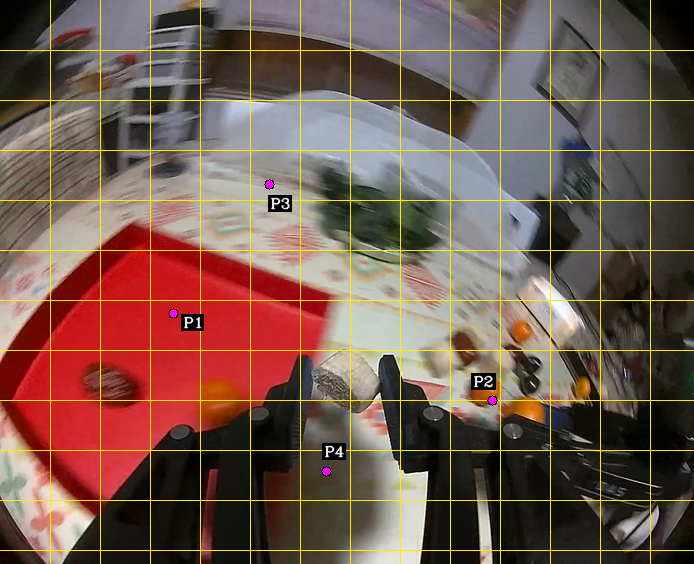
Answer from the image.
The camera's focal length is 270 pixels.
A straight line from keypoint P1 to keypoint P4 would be 17.8 cm long.
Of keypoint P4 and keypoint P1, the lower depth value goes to keypoint P4.
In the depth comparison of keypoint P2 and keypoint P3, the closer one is keypoint P2.
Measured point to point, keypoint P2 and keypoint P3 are 46.5 cm apart.
